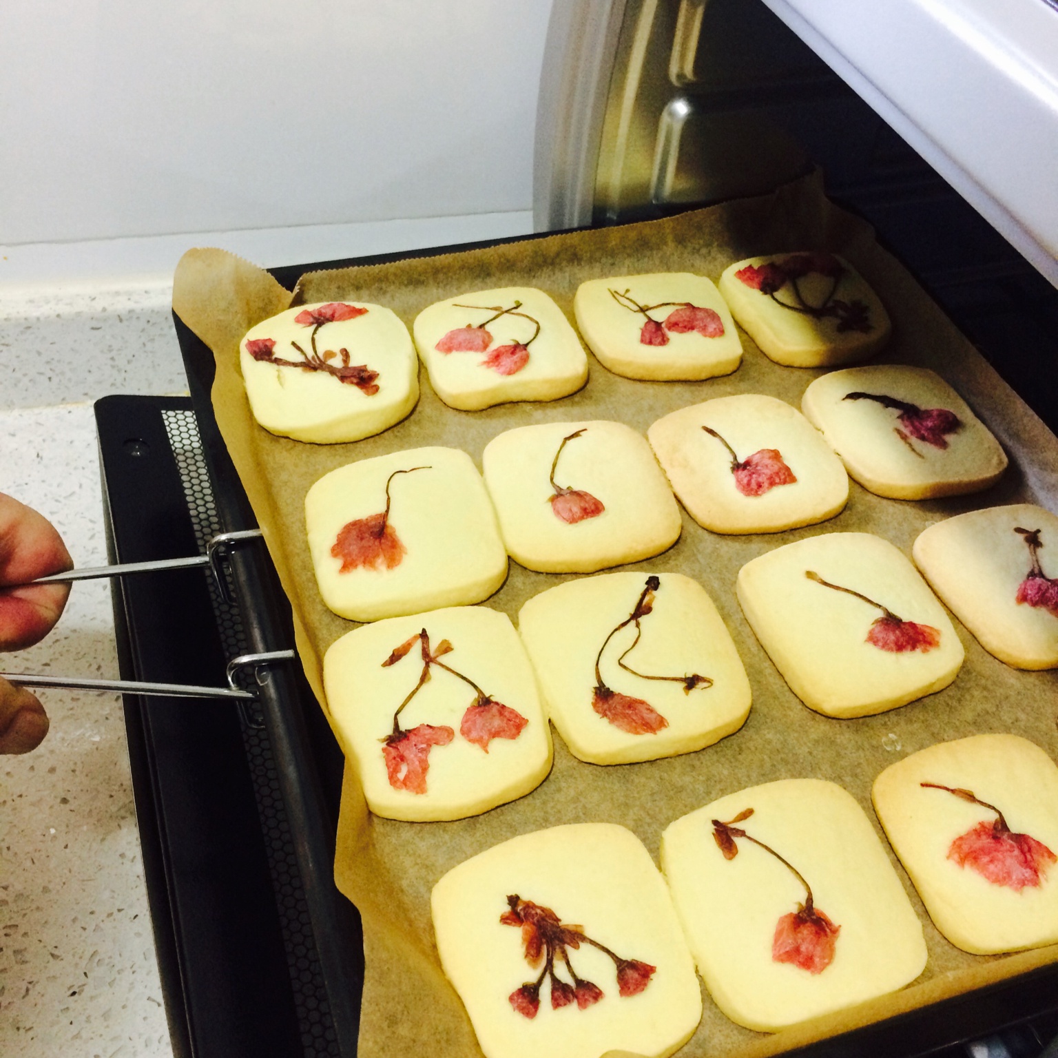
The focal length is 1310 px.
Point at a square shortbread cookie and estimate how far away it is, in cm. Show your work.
Location: (791, 904)
Edges: (691, 813), (886, 992)
Size in pixels = √((886 − 691)² + (992 − 813)²) = 265 px
Actual size ≈ 5.3 cm
Depth = focal length × actual size ÷ size in pixels = 1310 × 5.3 ÷ 265 = 26.2 cm
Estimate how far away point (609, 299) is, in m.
0.35
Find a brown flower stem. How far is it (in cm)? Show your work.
Location: (625, 623)
Edges: (596, 682), (655, 576)
Size in pixels = √((655 − 596)² + (682 − 576)²) = 121 px
Actual size ≈ 2.8 cm
Depth = focal length × actual size ÷ size in pixels = 1310 × 2.8 ÷ 121 = 30.3 cm
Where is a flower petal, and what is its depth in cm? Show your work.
Location: (902, 636)
Edges: (868, 633), (939, 639)
Size in pixels = √((939 − 868)² + (639 − 633)²) = 71 px
Actual size ≈ 1.6 cm
Depth = focal length × actual size ÷ size in pixels = 1310 × 1.6 ÷ 71 = 29.5 cm
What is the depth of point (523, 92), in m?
0.33
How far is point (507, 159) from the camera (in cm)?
34.7
